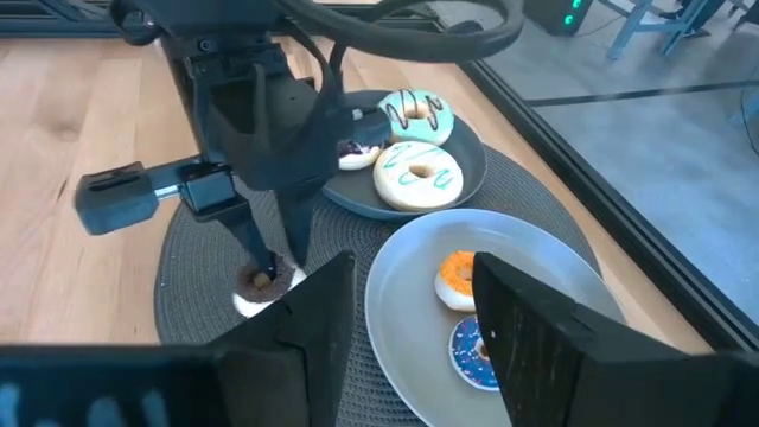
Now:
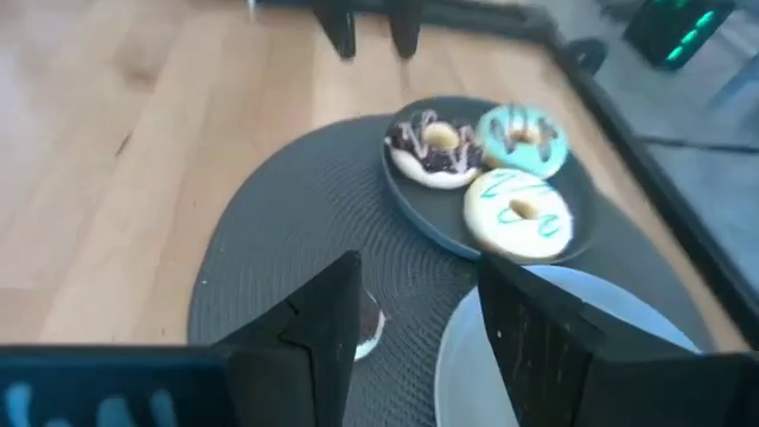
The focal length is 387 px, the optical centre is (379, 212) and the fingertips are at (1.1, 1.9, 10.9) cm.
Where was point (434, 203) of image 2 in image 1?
[351, 182]
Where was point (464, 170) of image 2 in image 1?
[367, 150]
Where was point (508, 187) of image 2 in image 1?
[405, 156]
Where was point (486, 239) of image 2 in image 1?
[394, 199]
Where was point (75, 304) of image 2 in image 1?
[50, 326]
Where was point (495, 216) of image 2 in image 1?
[397, 180]
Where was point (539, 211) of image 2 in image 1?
[433, 170]
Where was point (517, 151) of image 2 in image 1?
[411, 125]
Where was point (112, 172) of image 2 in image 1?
[57, 214]
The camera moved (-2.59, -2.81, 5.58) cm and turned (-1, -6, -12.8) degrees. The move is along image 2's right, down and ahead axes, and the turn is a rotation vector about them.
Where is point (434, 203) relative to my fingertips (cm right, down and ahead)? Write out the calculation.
Match in image 1: (351, 182)
Lens distortion: small
Without the rotation = (351, 182) rotated by (1, 6, 12.8) degrees = (399, 174)
Shift in x = 399 - 434 = -35 px
Pixels from centre = 399 - 379 = 20 px
Depth = (focal length × move right - pixels from centre × move ahead) / shift = (387 × (-2.59) - 20 × 5.58) / (-35) = (-1002.33 - 111.6) / (-35) = -1113.93 / (-35) = 31.8 cm
Right of the camera = (x - centre x) × depth / focal length = (434 - 379) × 31.8 / 387 = 4.5 cm
Down from the camera = (y - centre y) × depth / focal length = (203 - 212) × 31.8 / 387 = -0.7 cm
From the fingertips = (right, down, depth) - fingertips = (4.5, -0.7, 31.8) - (1.1, 1.9, 10.9) = (3.4, -2.6, 20.9) cm
Between the fingers? no
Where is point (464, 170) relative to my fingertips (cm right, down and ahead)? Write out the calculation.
Match in image 1: (367, 150)
Lens distortion: small
Without the rotation = (367, 150) rotated by (1, 6, 12.8) degrees = (422, 146)
Shift in x = 422 - 464 = -42 px
Pixels from centre = 422 - 379 = 43 px
Depth = (focal length × move right - pixels from centre × move ahead) / shift = (387 × (-2.59) - 43 × 5.58) / (-42) = (-1002.33 - 239.94) / (-42) = -1242.27 / (-42) = 29.6 cm
Right of the camera = (x - centre x) × depth / focal length = (464 - 379) × 29.6 / 387 = 6.5 cm
Down from the camera = (y - centre y) × depth / focal length = (170 - 212) × 29.6 / 387 = -3.2 cm
From the fingertips = (right, down, depth) - fingertips = (6.5, -3.2, 29.6) - (1.1, 1.9, 10.9) = (5.4, -5.1, 18.7) cm
Between the fingers? no
